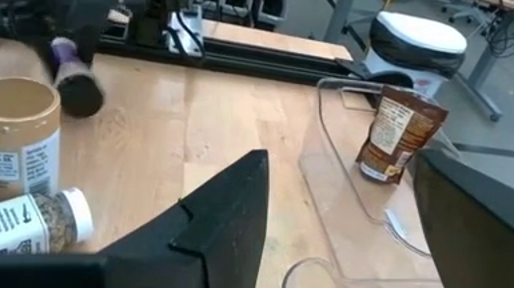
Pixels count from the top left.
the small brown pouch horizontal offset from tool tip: Right: 103 millimetres
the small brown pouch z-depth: 506 millimetres
